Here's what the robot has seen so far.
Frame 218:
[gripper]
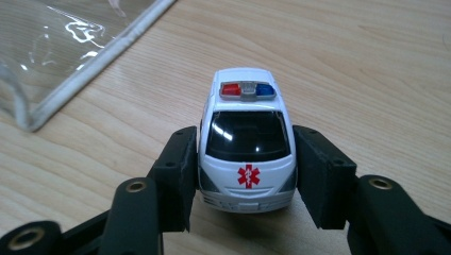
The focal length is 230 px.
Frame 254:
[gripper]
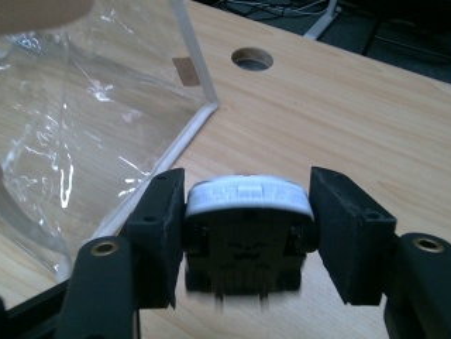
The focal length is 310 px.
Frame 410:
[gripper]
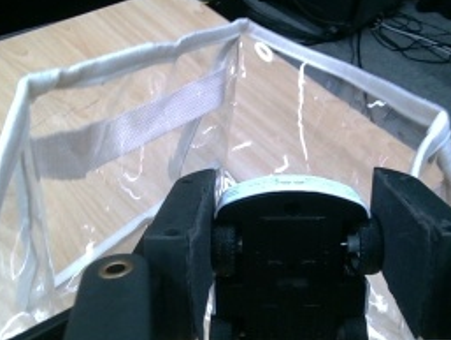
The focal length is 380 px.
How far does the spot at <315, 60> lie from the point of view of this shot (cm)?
about 28.5 cm
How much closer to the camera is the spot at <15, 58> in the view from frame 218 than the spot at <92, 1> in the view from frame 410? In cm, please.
105.6 cm
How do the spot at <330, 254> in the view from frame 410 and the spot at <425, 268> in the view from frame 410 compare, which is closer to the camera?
the spot at <425, 268> in the view from frame 410
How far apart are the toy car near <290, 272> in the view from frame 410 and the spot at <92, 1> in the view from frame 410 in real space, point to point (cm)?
about 133.3 cm
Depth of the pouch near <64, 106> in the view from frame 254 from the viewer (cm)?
about 28.8 cm
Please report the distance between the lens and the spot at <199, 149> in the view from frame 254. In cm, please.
about 26.8 cm
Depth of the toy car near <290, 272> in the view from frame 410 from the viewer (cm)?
about 9.2 cm
